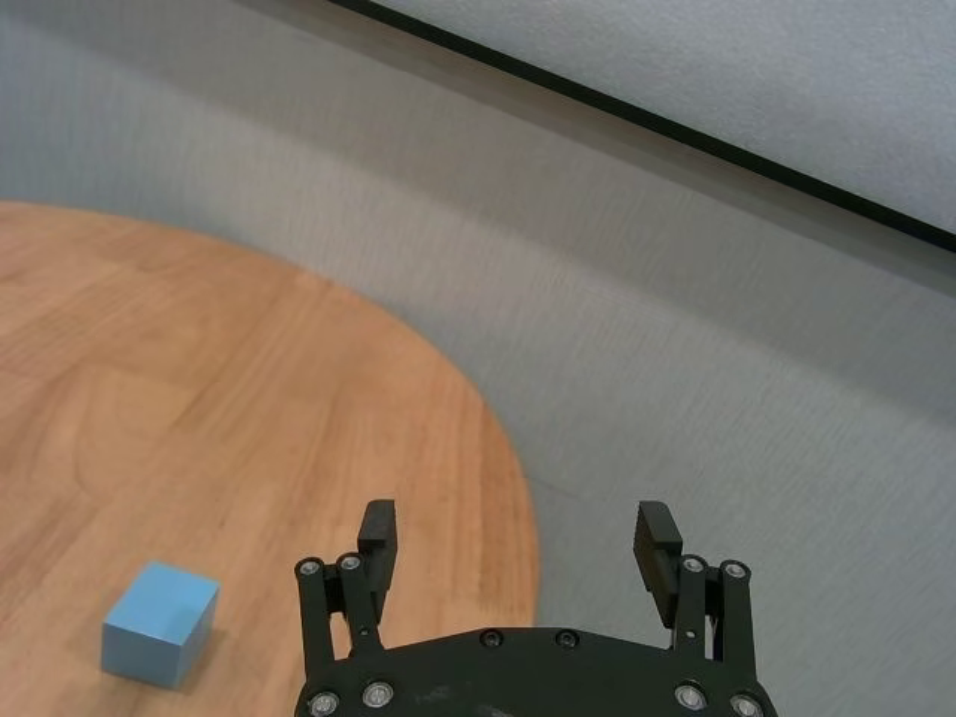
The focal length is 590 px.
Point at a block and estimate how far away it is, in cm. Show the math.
Position in the image: (157, 626)
Endpoints: (111, 610), (205, 640)
Size in pixels = sqrt((205 - 111)^2 + (640 - 610)^2) = 99 px
Actual size: about 3.8 cm
Depth = focal length * actual size / size in pixels = 590 * 3.8 / 99 = 22.6 cm
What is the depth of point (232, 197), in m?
0.589
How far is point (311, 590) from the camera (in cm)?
13.2
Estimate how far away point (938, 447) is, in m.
0.501
